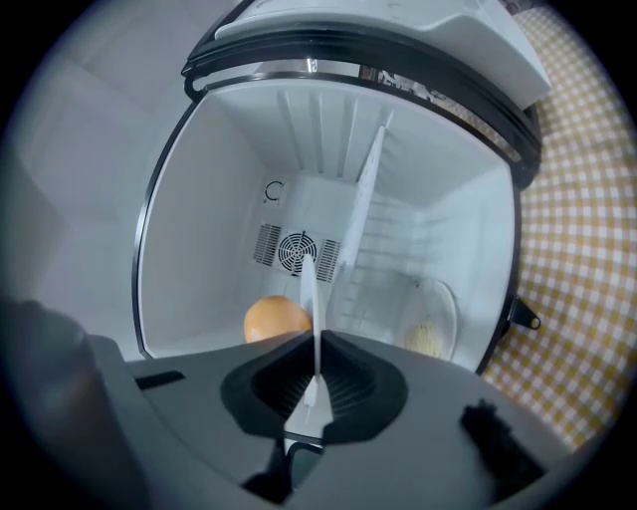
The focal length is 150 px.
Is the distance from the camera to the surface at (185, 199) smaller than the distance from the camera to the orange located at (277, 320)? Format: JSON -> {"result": false}
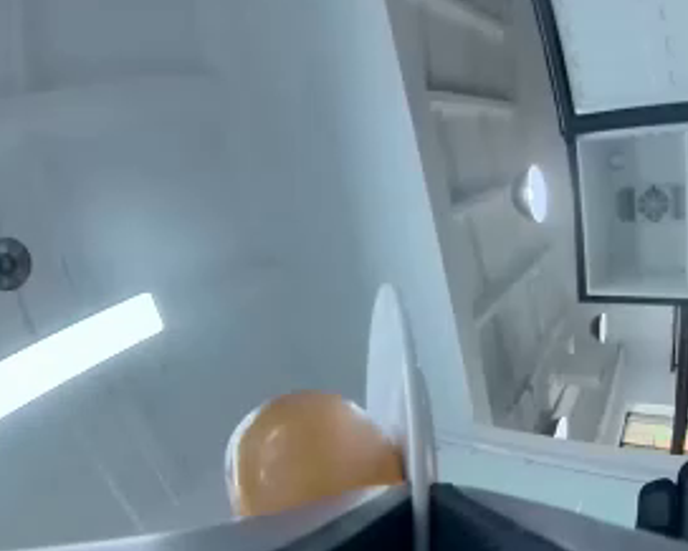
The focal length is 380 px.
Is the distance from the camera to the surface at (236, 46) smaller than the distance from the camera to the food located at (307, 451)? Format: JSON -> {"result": false}
